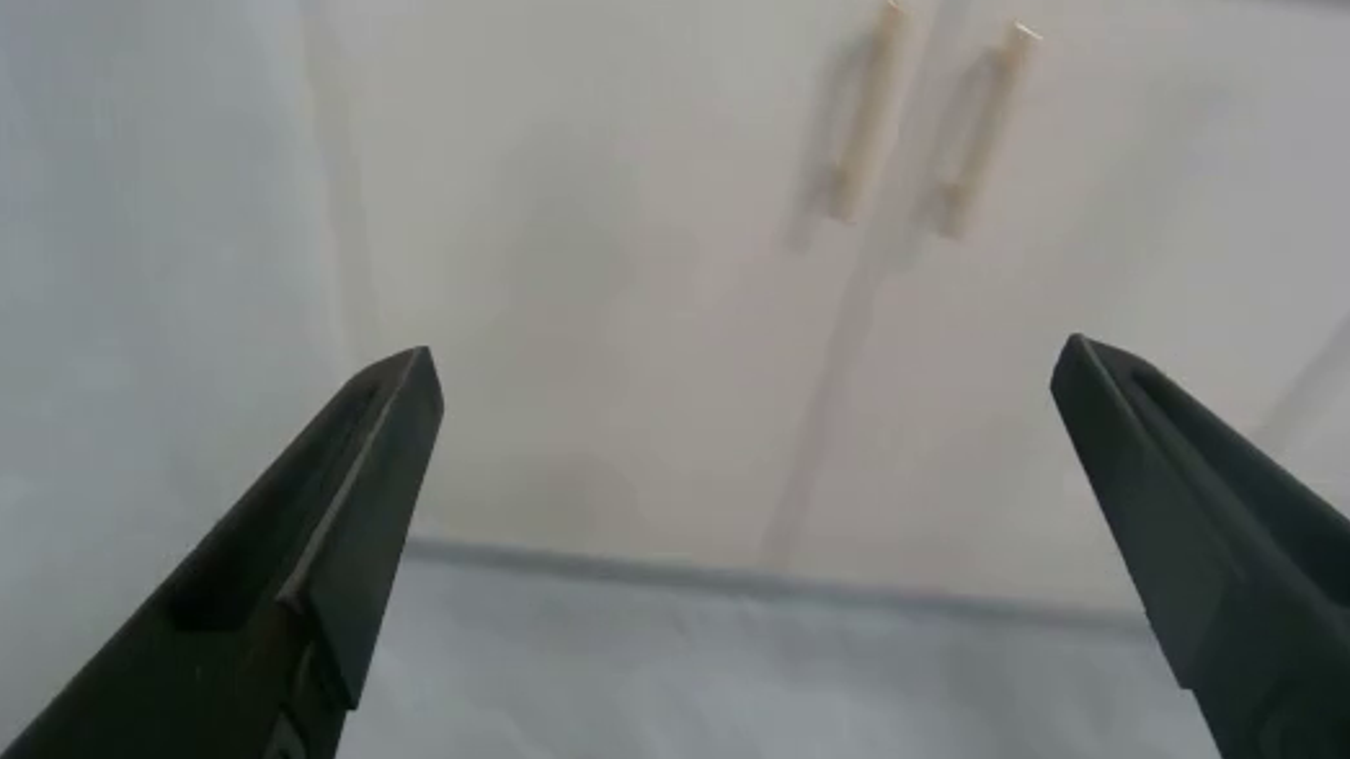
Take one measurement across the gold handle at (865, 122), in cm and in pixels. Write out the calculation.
Physical span ~ 14.1 cm
Edges: (839, 217), (900, 3)
Span in pixels = sqrt((900 - 839)**2 + (217 - 3)**2) = 223 px
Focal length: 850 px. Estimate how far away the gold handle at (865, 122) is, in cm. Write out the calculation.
Depth = focal length * physical span / span in pixels = 850 * 14.1 / 223 = 53.7 cm
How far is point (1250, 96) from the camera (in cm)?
54.8
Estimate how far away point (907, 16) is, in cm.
50.8
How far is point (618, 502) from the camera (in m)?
0.798
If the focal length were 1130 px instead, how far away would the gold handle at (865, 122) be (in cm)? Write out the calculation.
Depth = focal length * physical span / span in pixels = 1130 * 14.1 / 223 = 71.4 cm
